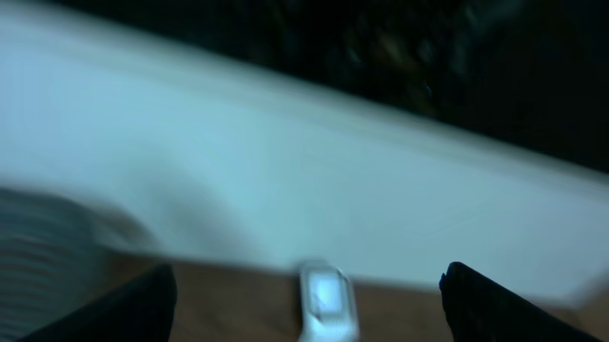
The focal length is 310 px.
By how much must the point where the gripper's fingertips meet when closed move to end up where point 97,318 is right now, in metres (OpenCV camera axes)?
(-0.043, -0.003, -0.031)

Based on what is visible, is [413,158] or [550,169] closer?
[413,158]

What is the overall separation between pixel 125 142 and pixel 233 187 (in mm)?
148

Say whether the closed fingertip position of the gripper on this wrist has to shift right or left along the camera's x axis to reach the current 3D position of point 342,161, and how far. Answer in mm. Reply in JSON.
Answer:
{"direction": "right", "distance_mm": 51}

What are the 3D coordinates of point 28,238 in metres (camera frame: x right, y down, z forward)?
(-0.311, 0.075, 0.340)

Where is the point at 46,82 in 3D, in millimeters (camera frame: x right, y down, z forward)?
(-269, -93, 316)

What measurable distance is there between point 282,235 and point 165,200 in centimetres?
19.5

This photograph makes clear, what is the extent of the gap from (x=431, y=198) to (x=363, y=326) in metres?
0.29

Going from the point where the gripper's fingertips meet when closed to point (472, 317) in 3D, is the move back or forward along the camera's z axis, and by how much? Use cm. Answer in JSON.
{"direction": "back", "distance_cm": 2.0}

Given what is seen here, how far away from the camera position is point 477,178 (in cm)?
50.8

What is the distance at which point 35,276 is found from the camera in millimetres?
346

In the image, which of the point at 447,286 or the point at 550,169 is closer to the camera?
the point at 447,286

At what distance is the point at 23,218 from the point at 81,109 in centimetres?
14.3

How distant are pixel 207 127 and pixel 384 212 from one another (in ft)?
1.05

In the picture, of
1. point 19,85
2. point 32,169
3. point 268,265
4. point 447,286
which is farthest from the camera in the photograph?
point 268,265

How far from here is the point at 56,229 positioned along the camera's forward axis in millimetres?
371

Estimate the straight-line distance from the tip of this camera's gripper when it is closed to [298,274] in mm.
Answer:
550

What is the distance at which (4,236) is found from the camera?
324mm

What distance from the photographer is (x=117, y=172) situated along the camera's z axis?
1.311 feet

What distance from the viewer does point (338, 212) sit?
512mm

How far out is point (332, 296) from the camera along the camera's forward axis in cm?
54.0

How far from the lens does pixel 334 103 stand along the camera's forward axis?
1.268 feet

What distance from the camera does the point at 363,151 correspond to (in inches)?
17.18

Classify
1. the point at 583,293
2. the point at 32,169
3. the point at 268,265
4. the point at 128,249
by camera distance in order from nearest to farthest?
the point at 32,169
the point at 128,249
the point at 268,265
the point at 583,293

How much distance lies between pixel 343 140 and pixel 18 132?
0.38 meters

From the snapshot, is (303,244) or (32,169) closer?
(32,169)

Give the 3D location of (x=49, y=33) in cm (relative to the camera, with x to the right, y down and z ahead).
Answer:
(-24.6, -13.1, 29.1)
